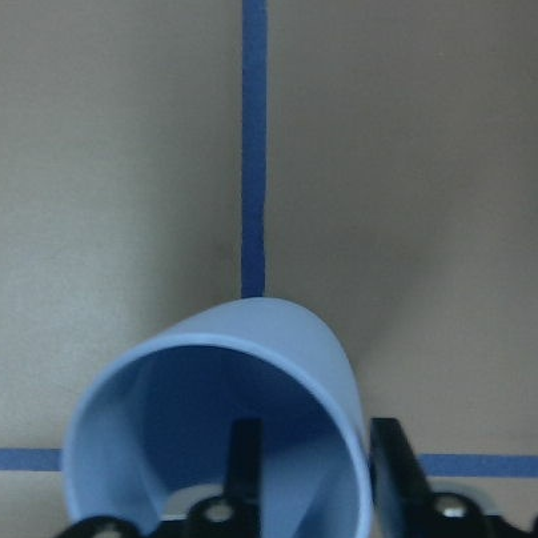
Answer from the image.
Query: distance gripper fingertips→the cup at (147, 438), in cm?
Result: Around 6.2 cm, I'd say.
